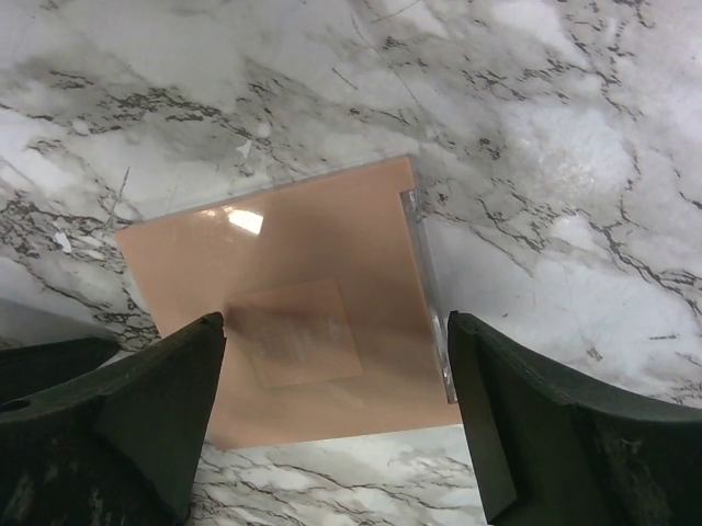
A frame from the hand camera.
| point 65,277 depth value | 17.4 cm |
| depth to point 375,84 | 13.2 cm |
| point 622,381 z-depth | 15.9 cm |
| lens-to-point 327,472 distance | 19.6 cm |
| closer: point 275,20 or point 643,324 | Point 275,20 |
| point 256,119 camera depth | 14.0 cm |
| distance point 375,84 to point 622,381 | 13.9 cm |
